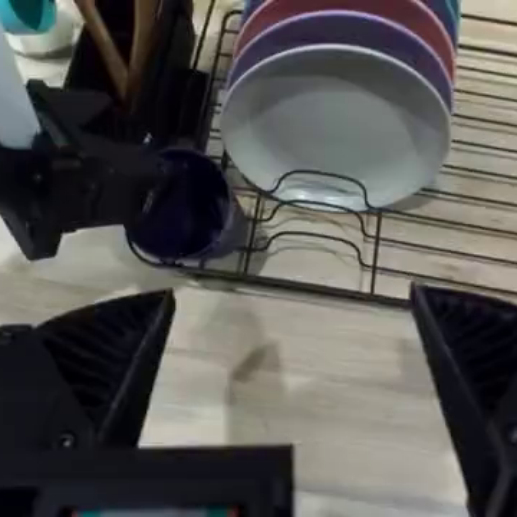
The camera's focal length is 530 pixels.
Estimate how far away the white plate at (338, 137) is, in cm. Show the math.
Physical size ≈ 17.1 cm
Opposite edges: (221, 123), (449, 131)
Size in pixels = √((449 - 221)² + (131 - 123)²) = 228 px
Distance = focal length · physical size / size in pixels = 530 · 17.1 / 228 = 39.8 cm
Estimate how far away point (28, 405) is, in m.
0.12
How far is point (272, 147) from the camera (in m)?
0.44
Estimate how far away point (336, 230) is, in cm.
47.6
